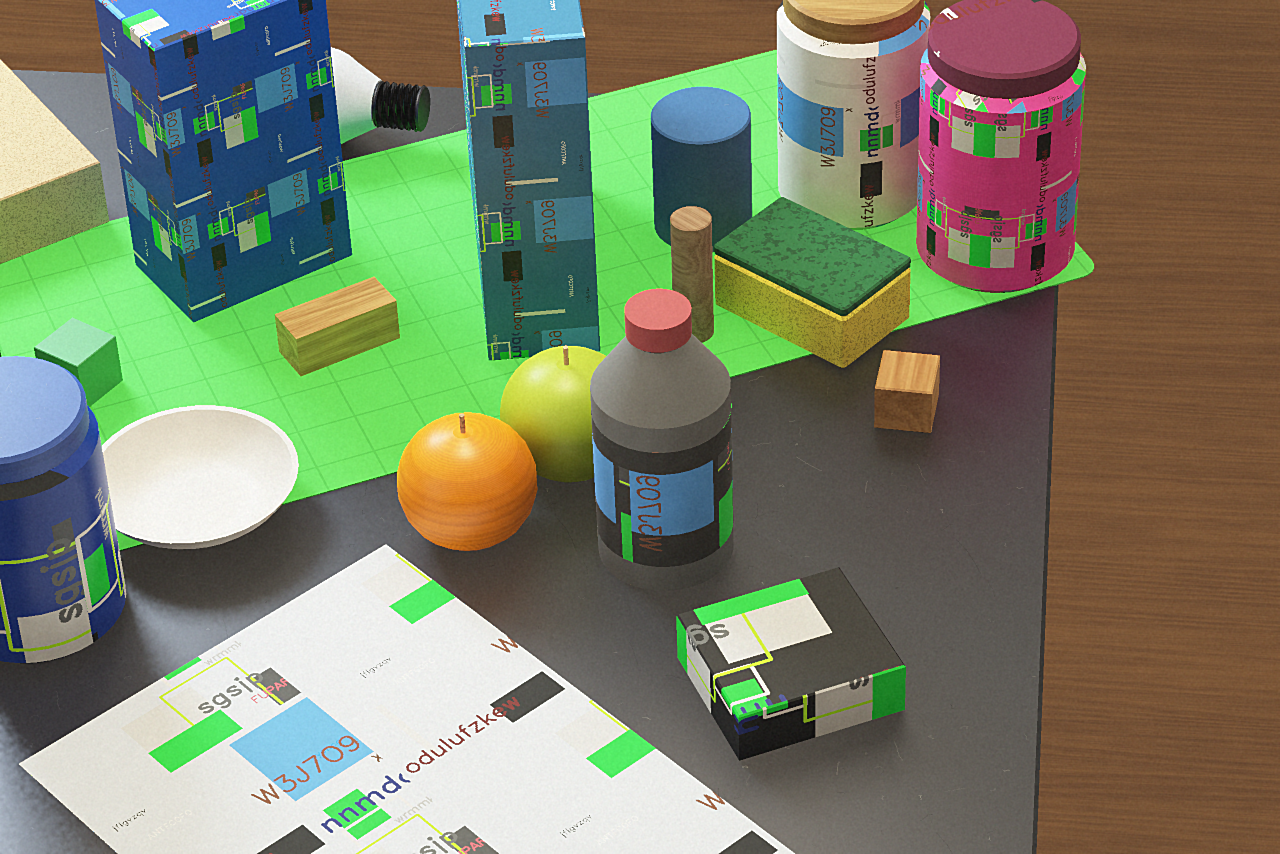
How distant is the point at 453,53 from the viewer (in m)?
3.24

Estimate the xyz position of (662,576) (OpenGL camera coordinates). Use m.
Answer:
(0.010, -0.069, -1.608)

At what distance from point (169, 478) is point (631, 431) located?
0.844 feet

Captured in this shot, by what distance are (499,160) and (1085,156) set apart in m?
1.49

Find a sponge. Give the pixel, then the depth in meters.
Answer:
[812, 281], 1.726 meters

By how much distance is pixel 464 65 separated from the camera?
1698mm

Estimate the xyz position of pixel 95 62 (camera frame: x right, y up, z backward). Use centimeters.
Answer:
(-51.0, 34.2, -324.7)

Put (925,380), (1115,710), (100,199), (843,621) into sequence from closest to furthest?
(843,621), (925,380), (100,199), (1115,710)

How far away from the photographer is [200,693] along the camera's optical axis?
157.0 centimetres

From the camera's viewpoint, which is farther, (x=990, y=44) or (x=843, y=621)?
(x=990, y=44)

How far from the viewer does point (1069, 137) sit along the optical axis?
1728 millimetres

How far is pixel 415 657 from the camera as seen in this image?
1.58 m

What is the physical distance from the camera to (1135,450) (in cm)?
276.8

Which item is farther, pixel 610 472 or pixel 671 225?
pixel 671 225

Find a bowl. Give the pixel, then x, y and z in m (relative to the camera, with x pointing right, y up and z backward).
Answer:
[197,475], at (-0.215, -0.024, -1.680)

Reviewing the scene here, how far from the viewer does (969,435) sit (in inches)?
66.66

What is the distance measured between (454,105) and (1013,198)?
35.4 cm

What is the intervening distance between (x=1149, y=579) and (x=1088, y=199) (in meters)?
0.49

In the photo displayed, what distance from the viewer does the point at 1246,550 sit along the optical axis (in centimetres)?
267.3
